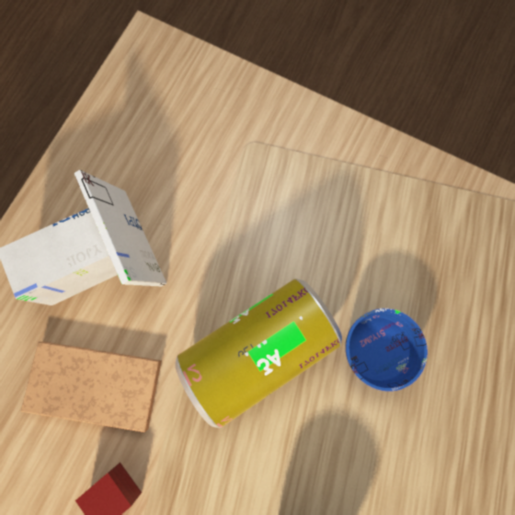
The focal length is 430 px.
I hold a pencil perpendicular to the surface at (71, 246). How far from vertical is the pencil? 0°
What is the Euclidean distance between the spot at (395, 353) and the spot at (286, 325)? 4.6 inches
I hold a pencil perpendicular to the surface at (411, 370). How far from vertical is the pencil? 80°
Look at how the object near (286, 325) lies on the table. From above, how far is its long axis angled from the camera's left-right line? 33°
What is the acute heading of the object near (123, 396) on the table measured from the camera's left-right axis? 9°
